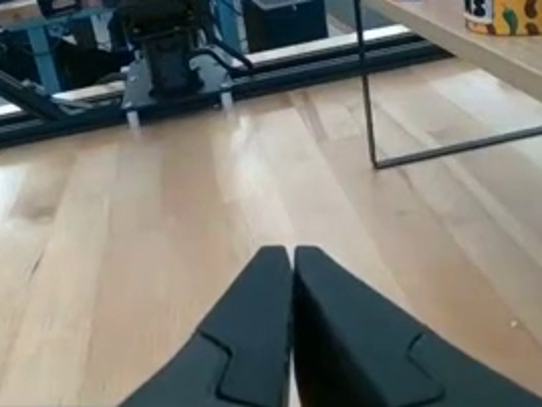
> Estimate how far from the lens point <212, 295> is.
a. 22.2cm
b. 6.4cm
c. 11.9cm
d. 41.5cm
d
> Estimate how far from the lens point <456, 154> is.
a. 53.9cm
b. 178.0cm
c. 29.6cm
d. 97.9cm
a
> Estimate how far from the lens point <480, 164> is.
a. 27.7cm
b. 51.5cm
b
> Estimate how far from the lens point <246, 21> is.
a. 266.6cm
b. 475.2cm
a
